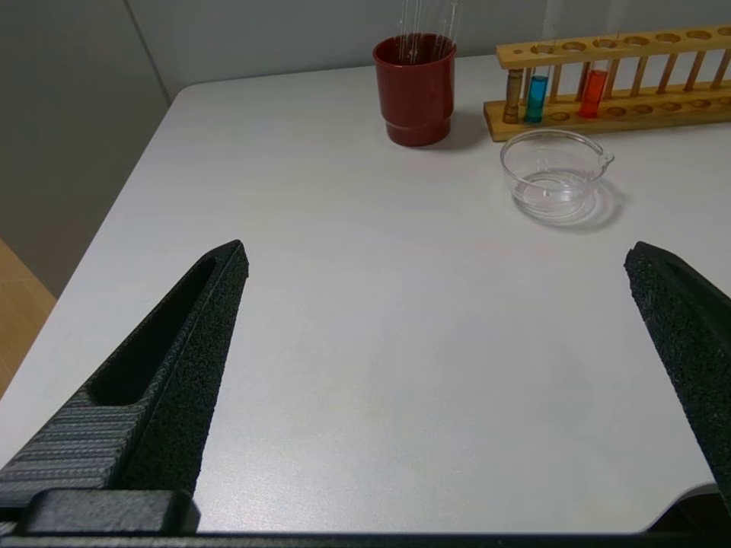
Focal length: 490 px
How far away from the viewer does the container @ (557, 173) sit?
17.3 inches

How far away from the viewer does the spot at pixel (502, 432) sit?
11.4 inches

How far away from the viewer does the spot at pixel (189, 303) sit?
3.9 inches

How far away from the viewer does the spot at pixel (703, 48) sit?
16.5 inches

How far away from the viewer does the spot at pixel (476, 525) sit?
10.1 inches

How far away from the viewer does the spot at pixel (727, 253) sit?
13.9 inches

